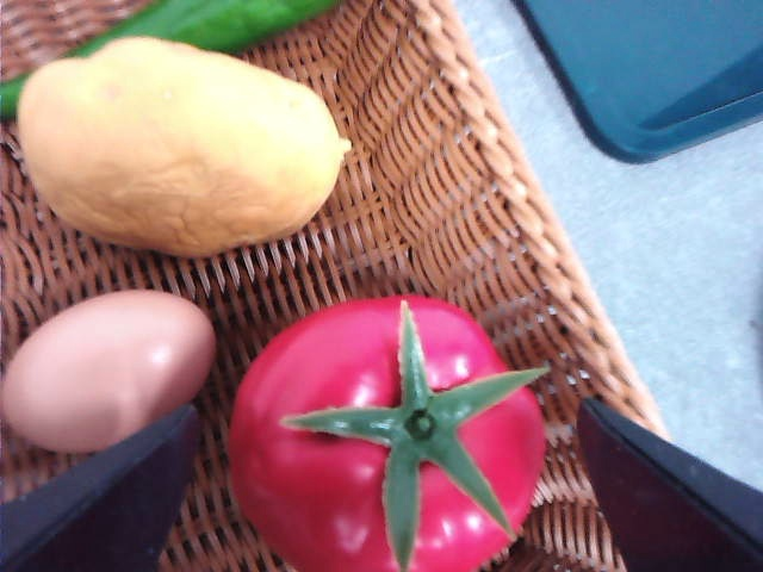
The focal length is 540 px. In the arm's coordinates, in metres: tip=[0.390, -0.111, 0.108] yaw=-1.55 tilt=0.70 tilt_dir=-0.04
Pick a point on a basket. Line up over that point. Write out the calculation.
Basket: at (438, 211)
Spot straight below the gripper: (394, 416)
Offset right in the image ~ 0.019 m
Offset up in the image ~ 0.076 m
Image right, in the arm's axes = (cos(yaw), sin(yaw)) = (cos(-1.55), sin(-1.55)) = (0.021, -1.000)
Image up, in the arm's axes = (-sin(yaw), cos(yaw)) = (1.000, 0.021)
Move = offset right * image right + offset up * image up = 0.019 * (0.021, -1.000) + 0.076 * (1.000, 0.021) = (0.076, -0.017) m
Target = tip + move = (0.390, -0.111) + (0.076, -0.017) = (0.466, -0.128) m
Distance to move = sqrt(0.076**2 + (-0.017)**2) = 0.078 m
Lined up before the move (within 0.02 m)? 0.078 >= 0.02, so no
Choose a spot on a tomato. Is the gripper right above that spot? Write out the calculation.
Tomato: at (311, 489)
Spot straight below the gripper: (394, 416)
Offset right in the image ~ -0.018 m
Offset up in the image ~ -0.016 m
Image right, in the arm's axes = (cos(yaw), sin(yaw)) = (cos(-1.55), sin(-1.55)) = (0.021, -1.000)
Image up, in the arm's axes = (-sin(yaw), cos(yaw)) = (1.000, 0.021)
Move = offset right * image right + offset up * image up = -0.018 * (0.021, -1.000) + (-0.016) * (1.000, 0.021) = (-0.016, 0.018) m
Target = tip + move = (0.390, -0.111) + (-0.016, 0.018) = (0.374, -0.093) m
Distance to move = sqrt((-0.016)**2 + 0.018**2) = 0.024 m
Lined up (within 0.02 m)? 0.024 >= 0.02, so no
